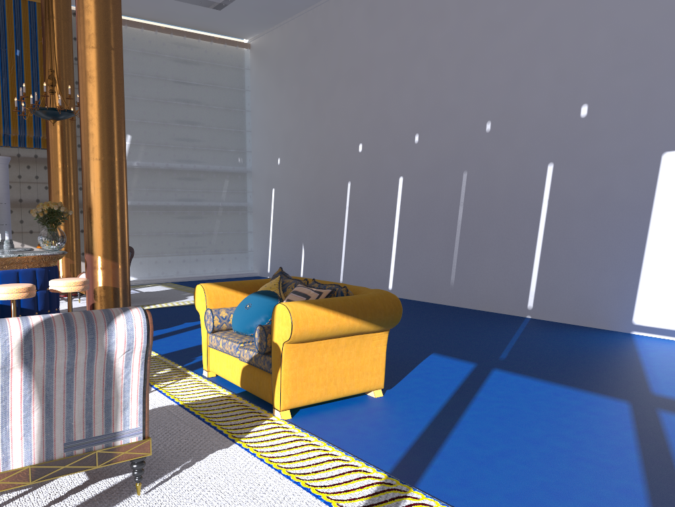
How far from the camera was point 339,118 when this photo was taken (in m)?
11.7

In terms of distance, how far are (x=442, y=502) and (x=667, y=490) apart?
3.88 feet

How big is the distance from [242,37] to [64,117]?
20.7 feet

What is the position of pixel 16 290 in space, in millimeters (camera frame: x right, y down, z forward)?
(-3170, 294, 5550)

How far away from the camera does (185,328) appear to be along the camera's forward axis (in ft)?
25.0

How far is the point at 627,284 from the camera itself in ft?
23.3

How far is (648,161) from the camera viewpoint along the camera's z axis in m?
6.84

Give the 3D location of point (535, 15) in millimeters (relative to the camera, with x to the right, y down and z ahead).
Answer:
(2525, -3322, 7965)

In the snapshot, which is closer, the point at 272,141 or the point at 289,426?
the point at 289,426

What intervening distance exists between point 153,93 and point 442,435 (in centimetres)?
1167

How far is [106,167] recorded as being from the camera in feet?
22.2

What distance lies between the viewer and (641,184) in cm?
693

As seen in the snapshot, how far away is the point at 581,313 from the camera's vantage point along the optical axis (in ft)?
25.0

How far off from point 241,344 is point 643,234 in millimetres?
4992

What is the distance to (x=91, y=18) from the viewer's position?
21.7 ft

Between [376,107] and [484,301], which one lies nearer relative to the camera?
[484,301]

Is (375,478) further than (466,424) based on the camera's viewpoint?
No

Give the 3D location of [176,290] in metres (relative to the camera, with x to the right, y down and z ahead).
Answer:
(-3.44, 0.62, 11.63)

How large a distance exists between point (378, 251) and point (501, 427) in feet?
23.2

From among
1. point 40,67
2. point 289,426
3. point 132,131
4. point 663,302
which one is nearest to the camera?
point 289,426

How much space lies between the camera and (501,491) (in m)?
3.01

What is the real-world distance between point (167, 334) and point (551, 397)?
184 inches

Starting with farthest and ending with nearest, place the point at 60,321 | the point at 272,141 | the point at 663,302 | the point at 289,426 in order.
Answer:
the point at 272,141
the point at 663,302
the point at 289,426
the point at 60,321
